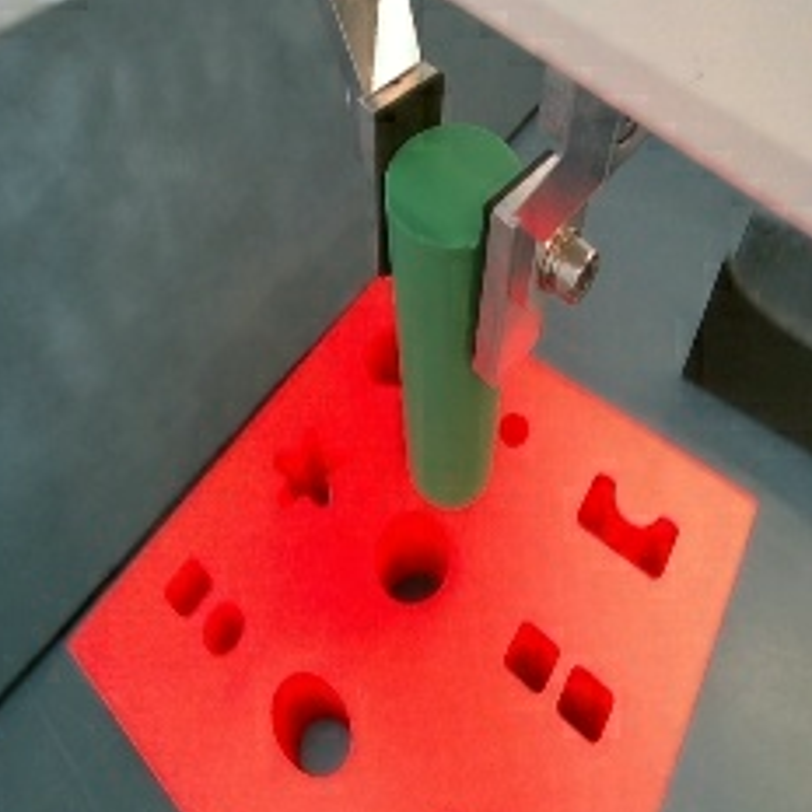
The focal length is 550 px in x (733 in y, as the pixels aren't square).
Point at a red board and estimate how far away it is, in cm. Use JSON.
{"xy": [278, 610], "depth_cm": 24.7}
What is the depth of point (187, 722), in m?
0.226
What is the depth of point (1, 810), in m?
0.259
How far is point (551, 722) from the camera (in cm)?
21.8
